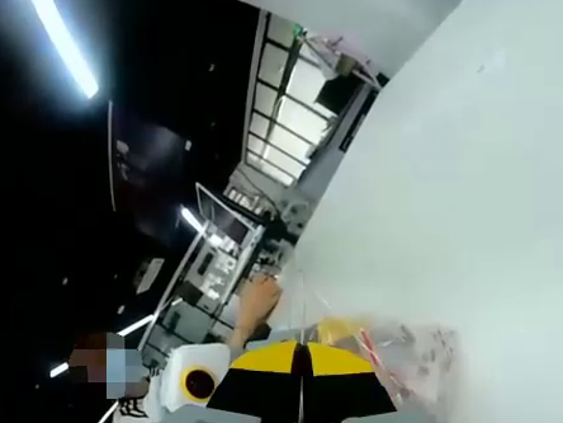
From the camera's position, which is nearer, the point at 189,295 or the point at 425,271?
the point at 425,271

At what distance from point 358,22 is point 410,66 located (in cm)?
177.6

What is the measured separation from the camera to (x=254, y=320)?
61.5cm

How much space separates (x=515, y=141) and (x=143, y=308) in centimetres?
574.1

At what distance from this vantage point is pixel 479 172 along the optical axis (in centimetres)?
19.0

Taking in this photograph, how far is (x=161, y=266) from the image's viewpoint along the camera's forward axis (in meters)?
4.939

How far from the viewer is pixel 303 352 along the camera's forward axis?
104 mm

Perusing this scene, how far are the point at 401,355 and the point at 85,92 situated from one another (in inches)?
84.08

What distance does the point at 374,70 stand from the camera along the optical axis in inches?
93.47

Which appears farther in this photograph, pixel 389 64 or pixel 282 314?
pixel 389 64

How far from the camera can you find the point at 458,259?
0.549ft

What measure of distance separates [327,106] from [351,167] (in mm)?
3102

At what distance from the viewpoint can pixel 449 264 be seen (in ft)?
0.573

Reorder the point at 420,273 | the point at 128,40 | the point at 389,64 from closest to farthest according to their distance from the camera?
1. the point at 420,273
2. the point at 128,40
3. the point at 389,64

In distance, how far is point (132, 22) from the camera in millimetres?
1710

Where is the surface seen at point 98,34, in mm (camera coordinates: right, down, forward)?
(-1565, -1492, 1494)

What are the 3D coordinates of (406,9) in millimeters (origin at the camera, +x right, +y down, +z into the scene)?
(1062, -1785, 1667)

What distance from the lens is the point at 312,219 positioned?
0.912 meters

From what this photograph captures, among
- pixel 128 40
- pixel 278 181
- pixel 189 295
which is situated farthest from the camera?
pixel 278 181

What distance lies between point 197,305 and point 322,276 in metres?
3.364

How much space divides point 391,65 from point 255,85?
8.556ft

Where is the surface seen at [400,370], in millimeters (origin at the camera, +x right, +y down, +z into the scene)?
(82, 111, 151)

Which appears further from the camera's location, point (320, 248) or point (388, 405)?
point (320, 248)
